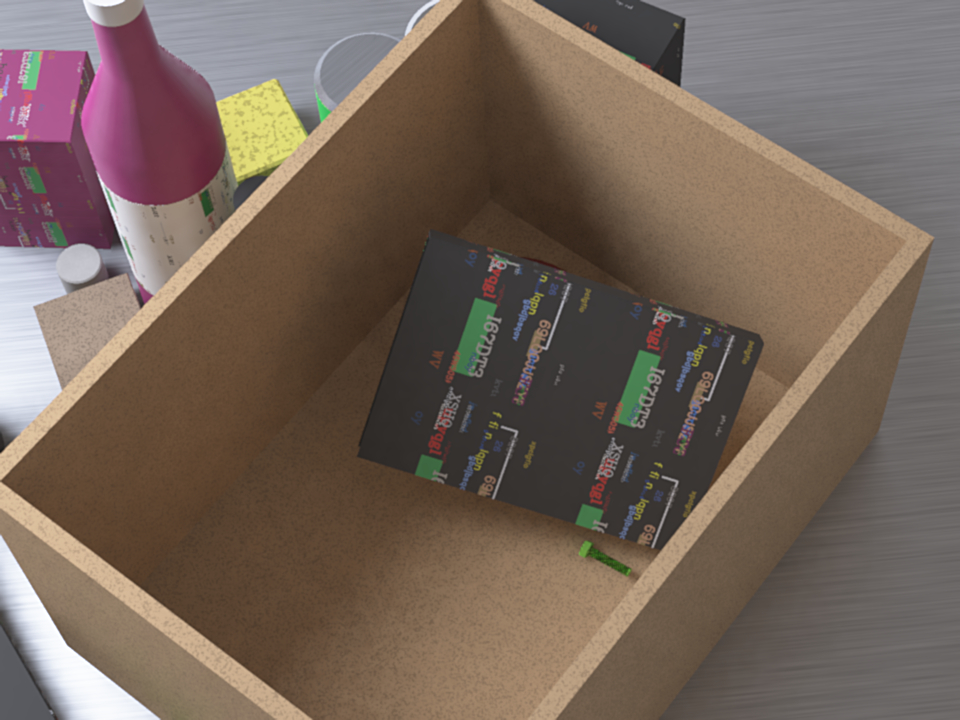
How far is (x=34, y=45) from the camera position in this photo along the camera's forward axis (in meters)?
1.422

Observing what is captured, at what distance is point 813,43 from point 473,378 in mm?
391

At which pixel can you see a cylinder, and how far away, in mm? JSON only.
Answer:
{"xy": [80, 267], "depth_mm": 1306}

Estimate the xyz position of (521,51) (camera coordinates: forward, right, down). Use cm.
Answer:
(117.6, 2.3, -17.5)

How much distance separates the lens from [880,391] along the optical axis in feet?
3.888

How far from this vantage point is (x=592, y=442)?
118.3 centimetres

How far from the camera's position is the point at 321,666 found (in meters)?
1.195

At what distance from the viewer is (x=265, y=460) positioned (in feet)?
4.134

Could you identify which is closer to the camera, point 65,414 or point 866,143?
point 65,414

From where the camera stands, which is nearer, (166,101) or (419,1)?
(166,101)

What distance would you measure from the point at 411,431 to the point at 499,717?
0.556ft

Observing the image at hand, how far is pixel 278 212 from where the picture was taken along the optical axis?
1.107 metres

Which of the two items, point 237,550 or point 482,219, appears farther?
point 482,219

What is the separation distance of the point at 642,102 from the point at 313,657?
0.368m

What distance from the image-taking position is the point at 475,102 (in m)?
1.240

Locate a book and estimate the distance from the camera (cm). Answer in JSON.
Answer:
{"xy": [557, 392], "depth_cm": 117.4}

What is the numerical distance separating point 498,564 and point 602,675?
24.6 centimetres

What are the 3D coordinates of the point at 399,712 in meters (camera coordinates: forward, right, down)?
(1.180, -0.046, 0.200)

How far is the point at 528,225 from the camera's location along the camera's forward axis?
133.3 cm
